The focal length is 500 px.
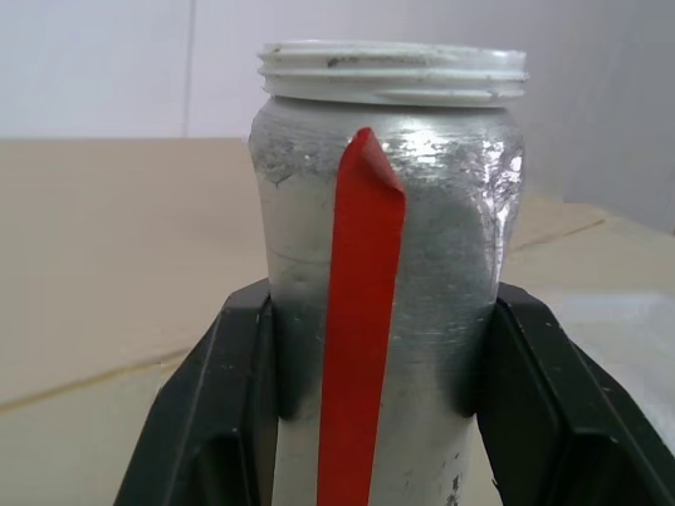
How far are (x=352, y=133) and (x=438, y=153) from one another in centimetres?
1.2

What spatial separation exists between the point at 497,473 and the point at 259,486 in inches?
1.47

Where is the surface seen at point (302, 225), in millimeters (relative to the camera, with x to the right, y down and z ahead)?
(-5, -4, 71)

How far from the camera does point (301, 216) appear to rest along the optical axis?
7.1cm

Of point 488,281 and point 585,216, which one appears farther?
point 585,216

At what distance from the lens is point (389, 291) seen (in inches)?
2.73

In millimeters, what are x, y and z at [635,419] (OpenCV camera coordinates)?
(39, 22, 64)

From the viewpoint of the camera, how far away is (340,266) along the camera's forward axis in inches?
2.68

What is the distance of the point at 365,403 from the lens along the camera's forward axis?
7.5 centimetres

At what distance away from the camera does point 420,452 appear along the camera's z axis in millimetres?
81

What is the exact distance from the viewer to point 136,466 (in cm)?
5.9

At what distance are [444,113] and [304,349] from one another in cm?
4.1

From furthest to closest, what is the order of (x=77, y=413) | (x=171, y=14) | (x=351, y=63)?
(x=171, y=14) → (x=77, y=413) → (x=351, y=63)

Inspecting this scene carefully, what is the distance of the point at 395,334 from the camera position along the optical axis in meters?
0.072

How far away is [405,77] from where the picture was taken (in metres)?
0.065

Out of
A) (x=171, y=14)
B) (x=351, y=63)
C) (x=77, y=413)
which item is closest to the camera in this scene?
(x=351, y=63)

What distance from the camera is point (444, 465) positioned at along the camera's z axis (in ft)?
0.279

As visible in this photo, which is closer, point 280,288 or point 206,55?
point 280,288

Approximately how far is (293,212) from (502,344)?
38mm

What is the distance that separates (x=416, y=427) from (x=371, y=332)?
20 millimetres

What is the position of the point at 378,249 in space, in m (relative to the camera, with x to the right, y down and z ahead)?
(0.006, 0.000, 0.067)

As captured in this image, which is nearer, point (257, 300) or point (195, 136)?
point (257, 300)

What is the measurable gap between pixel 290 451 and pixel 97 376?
13.8 centimetres
